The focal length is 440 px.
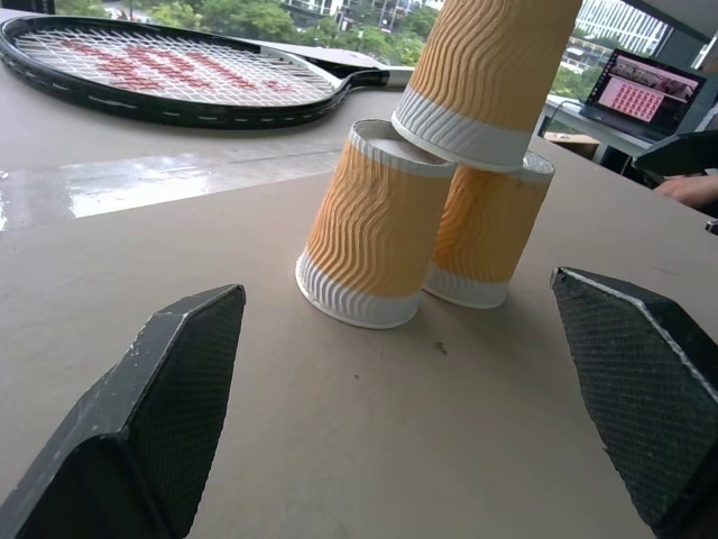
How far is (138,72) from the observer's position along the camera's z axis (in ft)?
1.28

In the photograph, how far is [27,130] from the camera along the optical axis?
273mm

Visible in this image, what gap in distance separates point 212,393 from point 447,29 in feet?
0.59

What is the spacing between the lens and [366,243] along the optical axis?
0.676 ft

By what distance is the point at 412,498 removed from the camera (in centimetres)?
14.4

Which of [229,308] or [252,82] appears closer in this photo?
[229,308]

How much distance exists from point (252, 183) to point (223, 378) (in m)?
0.23

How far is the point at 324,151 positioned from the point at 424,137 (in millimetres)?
204

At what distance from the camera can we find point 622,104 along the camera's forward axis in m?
1.41

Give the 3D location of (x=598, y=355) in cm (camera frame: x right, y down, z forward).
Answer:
(4.4, 1.6, 8.1)

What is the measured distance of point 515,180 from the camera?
0.23 meters

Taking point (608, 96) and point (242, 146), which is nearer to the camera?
point (242, 146)

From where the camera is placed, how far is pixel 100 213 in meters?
0.22

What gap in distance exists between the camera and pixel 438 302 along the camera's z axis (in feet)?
0.81

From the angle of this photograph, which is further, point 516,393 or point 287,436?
point 516,393

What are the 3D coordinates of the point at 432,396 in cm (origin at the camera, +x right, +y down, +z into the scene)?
(3.0, 5.3, 18.5)

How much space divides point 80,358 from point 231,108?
26.7 cm
